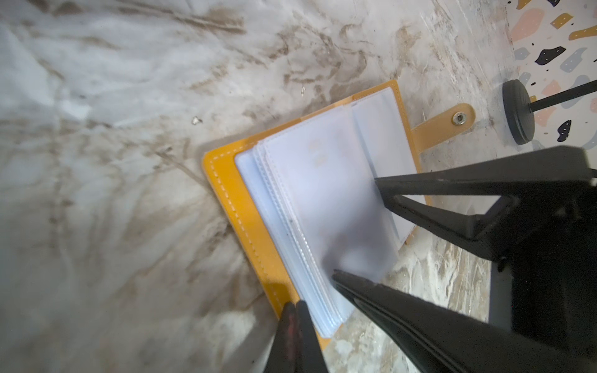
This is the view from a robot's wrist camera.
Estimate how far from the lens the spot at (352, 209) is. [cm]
11.5
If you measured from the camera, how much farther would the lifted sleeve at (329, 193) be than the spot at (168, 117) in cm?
2.3
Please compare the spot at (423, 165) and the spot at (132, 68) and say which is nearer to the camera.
spot at (132, 68)
